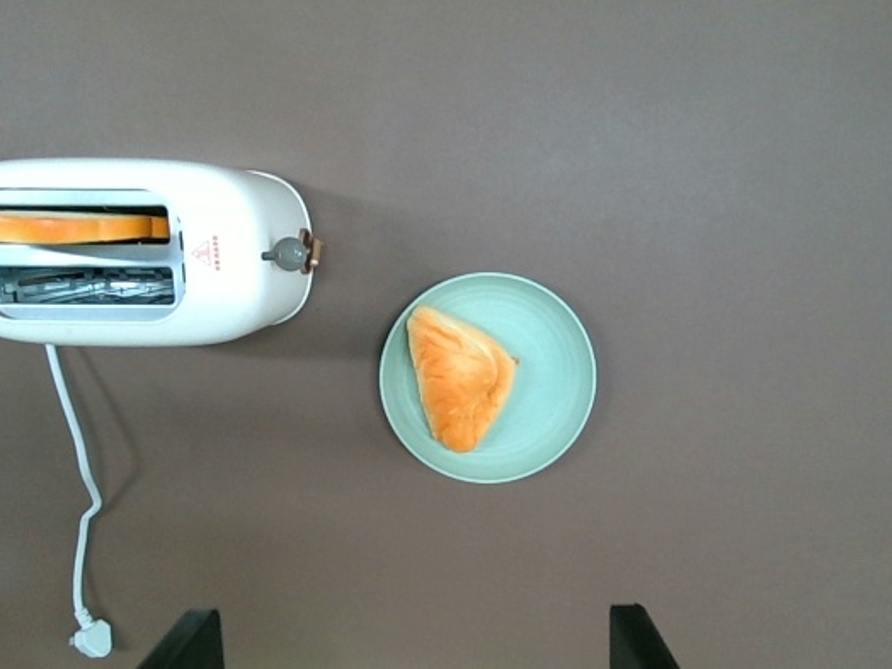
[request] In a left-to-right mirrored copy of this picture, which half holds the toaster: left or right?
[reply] right
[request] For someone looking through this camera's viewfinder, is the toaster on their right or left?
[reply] left
